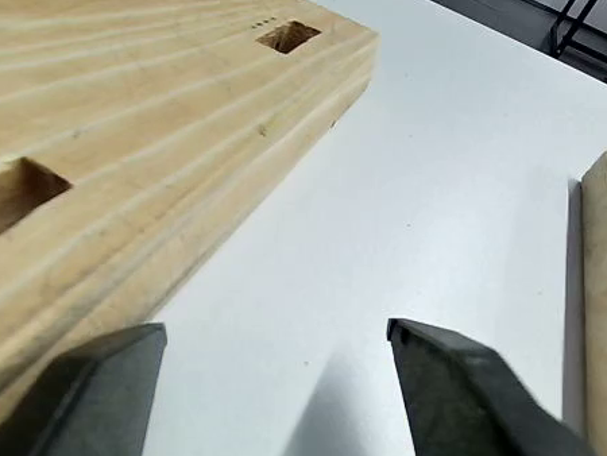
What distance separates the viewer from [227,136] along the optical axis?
0.13m

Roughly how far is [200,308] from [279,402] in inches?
1.38

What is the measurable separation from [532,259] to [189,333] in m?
0.14

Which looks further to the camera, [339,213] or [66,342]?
[339,213]

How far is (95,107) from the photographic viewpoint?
0.389 ft

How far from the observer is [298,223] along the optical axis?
151 millimetres

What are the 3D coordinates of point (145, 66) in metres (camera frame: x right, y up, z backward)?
(-0.053, 0.053, -0.144)

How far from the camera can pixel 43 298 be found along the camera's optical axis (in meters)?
0.08

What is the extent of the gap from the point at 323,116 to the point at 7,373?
0.15 m

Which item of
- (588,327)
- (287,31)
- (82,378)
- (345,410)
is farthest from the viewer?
(287,31)

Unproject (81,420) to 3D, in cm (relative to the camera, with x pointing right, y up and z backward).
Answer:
(-3.3, -2.9, -5.7)

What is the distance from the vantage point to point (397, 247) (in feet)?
0.51

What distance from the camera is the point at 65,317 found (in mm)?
79

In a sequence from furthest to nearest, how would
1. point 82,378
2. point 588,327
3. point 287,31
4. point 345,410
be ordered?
1. point 287,31
2. point 588,327
3. point 345,410
4. point 82,378

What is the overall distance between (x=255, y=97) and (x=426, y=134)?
107 mm

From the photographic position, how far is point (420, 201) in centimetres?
17.9

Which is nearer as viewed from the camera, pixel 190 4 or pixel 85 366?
pixel 85 366

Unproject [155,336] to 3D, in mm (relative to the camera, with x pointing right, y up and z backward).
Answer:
(-31, -23, -82)

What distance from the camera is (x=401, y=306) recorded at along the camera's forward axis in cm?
13.5

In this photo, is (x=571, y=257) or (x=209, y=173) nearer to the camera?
(x=209, y=173)

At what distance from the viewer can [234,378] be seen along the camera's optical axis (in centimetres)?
10.2

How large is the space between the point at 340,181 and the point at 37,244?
119mm
